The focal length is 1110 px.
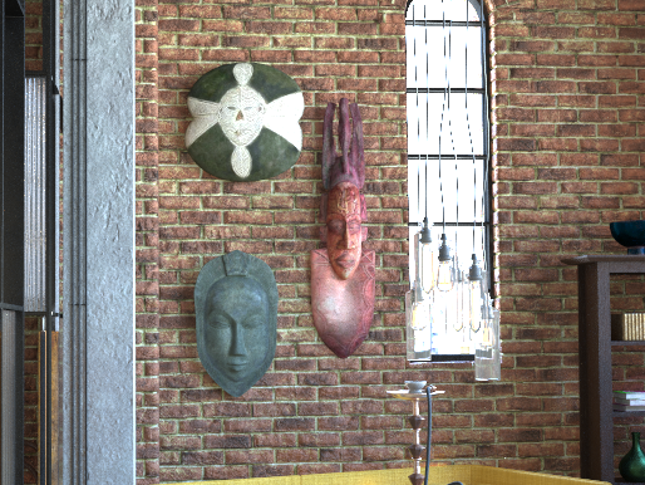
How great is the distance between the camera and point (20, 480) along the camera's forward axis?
2.41 m

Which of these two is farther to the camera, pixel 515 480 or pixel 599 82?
pixel 599 82

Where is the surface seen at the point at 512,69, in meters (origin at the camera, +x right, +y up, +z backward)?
(0.86, 0.79, -5.11)

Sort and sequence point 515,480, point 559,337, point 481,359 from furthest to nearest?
point 559,337
point 515,480
point 481,359

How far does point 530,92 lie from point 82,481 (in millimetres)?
2870

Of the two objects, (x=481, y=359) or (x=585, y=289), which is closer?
(x=481, y=359)

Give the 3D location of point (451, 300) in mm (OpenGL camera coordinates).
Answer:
(378, -172, -3263)

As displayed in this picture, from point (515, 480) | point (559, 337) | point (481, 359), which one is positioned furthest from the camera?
point (559, 337)

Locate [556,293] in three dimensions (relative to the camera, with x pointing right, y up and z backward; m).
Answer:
(1.06, -0.23, -5.05)

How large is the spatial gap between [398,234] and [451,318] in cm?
173

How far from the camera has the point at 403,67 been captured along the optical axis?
5.04 meters

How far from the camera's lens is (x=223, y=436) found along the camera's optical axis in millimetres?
4790

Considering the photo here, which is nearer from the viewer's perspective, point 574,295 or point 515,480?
point 515,480

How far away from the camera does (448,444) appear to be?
4.93 meters

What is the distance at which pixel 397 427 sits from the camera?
4901 millimetres

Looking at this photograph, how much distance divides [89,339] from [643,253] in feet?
8.46

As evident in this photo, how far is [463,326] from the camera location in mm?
3335

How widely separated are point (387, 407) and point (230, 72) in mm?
1626

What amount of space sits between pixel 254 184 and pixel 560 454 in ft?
6.02

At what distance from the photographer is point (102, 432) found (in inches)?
128

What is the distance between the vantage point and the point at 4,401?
2.25 m

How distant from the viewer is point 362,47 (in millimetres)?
5015

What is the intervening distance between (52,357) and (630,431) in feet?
9.52
